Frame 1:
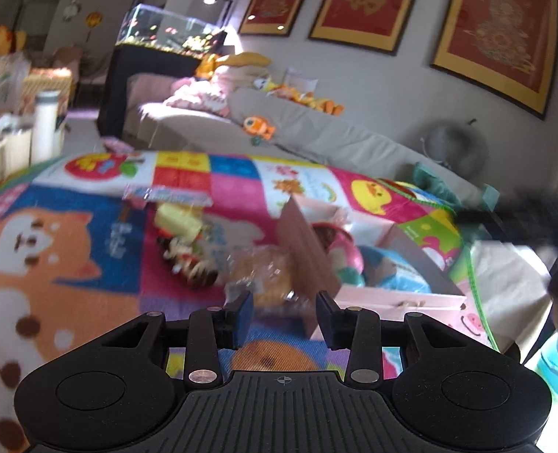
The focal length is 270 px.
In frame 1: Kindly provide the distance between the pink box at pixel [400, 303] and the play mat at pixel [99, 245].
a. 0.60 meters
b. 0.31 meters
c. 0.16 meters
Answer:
b
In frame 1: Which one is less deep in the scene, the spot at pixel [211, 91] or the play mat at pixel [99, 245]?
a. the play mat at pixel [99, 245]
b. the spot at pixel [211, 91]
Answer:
a
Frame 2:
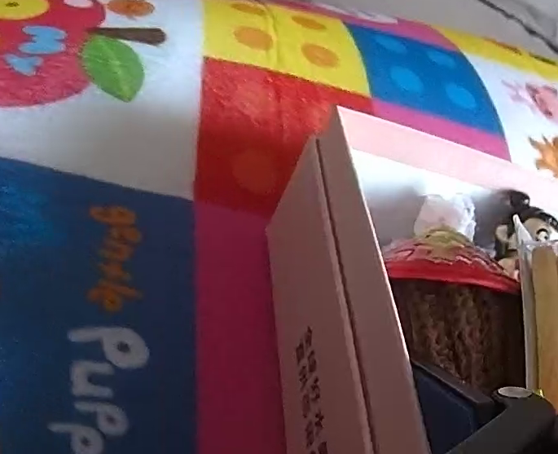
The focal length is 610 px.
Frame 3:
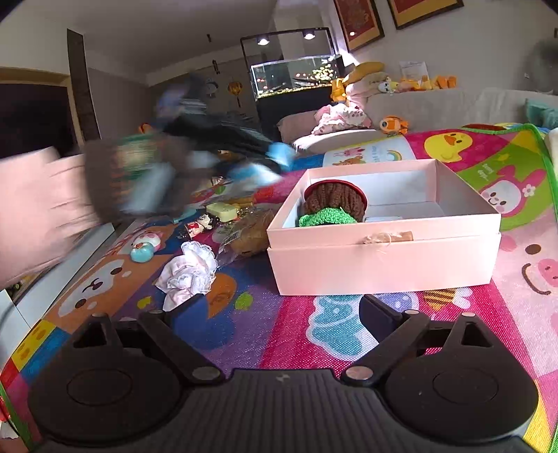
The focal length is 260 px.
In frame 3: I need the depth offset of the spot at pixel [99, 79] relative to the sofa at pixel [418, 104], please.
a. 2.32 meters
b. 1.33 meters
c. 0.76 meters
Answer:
b
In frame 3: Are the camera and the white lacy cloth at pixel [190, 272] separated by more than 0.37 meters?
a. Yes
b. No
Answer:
b
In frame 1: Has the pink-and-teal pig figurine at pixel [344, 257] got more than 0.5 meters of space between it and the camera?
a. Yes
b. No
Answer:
b
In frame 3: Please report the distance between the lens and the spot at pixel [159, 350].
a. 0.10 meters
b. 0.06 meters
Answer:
b
